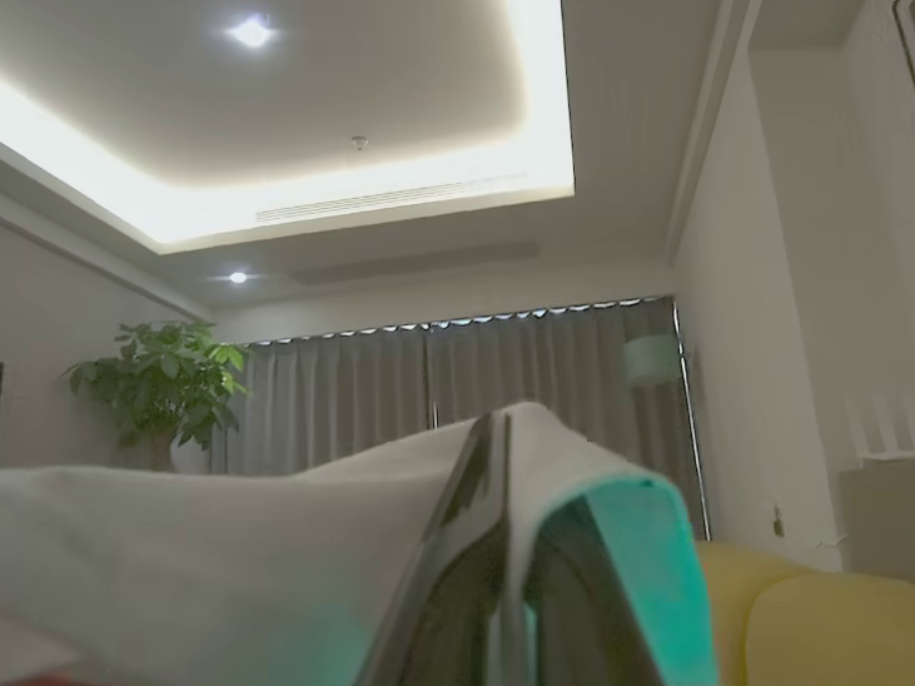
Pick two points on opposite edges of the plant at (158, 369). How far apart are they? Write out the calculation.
Actual size ≈ 72.5 cm
Edge pixels: (122, 326), (212, 435)
Apparent size = √((212 − 122)² + (435 − 326)²) = 141 px
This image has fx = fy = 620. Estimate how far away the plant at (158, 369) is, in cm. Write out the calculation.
Distance from the camera = focal length × actual size ÷ apparent size = 620 × 72.5 ÷ 141 = 318.8 cm
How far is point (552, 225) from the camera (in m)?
3.364
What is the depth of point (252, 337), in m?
4.048
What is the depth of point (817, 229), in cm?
170.1
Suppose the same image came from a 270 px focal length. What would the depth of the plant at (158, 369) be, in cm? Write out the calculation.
Distance from the camera = focal length × actual size ÷ apparent size = 270 × 72.5 ÷ 141 = 138.8 cm
